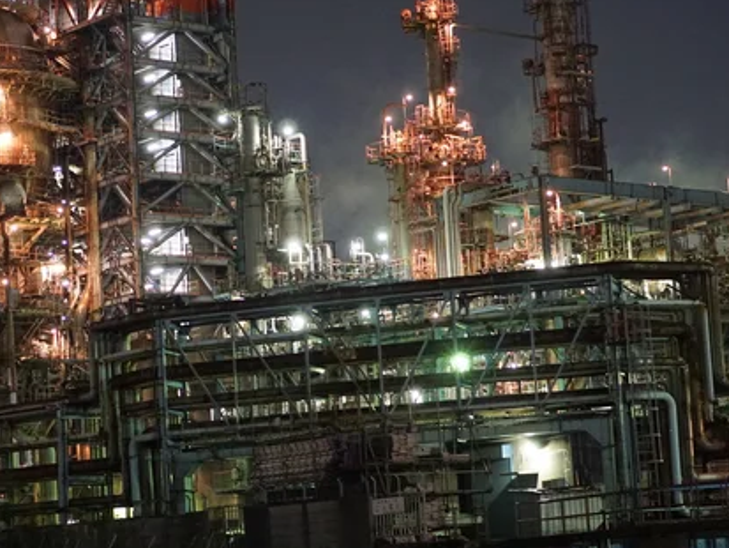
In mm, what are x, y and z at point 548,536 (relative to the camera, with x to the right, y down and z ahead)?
(4827, 6894, 44039)

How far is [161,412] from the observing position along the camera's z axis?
55.2m

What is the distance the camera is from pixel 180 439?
55.6 meters

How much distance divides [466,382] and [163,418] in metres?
10.2

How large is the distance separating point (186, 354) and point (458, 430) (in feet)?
38.1

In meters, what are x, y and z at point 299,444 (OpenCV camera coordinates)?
(-1.98, 5.16, 50.59)

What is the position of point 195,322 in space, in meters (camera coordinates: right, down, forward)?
(-5.68, 1.63, 56.00)

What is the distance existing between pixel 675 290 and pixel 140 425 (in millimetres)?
19261

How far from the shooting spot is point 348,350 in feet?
181

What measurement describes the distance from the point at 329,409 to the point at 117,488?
470 inches

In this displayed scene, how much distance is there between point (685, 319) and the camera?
55209 millimetres

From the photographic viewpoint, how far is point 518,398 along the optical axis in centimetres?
5286

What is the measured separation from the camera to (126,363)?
6098cm

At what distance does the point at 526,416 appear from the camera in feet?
179

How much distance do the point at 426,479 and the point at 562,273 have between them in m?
8.38

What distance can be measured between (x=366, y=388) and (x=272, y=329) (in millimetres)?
19450

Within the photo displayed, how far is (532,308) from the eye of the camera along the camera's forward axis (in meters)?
52.7

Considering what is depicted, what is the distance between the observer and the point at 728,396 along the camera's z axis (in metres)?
55.6
